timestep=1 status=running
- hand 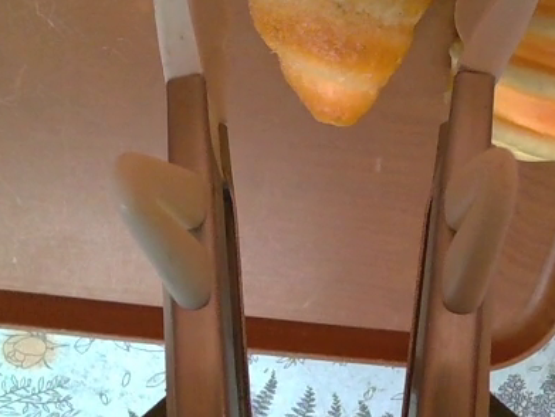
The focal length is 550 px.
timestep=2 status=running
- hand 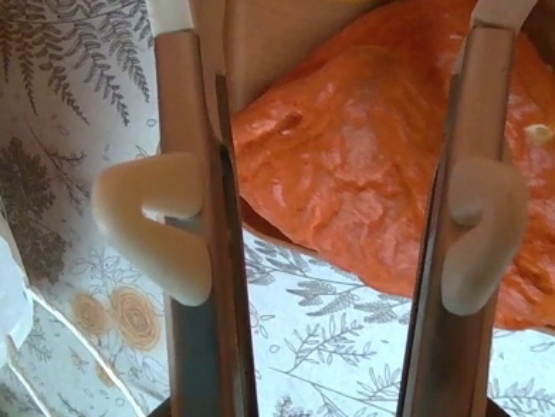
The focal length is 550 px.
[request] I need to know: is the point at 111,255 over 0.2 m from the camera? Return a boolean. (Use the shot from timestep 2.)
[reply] True
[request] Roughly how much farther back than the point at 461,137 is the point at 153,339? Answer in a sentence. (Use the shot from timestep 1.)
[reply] The gap is 0.130 m.
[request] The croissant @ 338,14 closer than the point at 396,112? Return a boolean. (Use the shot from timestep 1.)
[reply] True
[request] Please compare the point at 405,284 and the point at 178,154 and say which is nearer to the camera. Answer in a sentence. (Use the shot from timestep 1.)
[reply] The point at 178,154 sits closer.
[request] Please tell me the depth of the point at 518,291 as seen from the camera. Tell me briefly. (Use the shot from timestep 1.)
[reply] 0.220 m from the camera.
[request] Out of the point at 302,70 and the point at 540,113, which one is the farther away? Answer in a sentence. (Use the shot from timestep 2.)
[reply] The point at 302,70 is the more distant one.
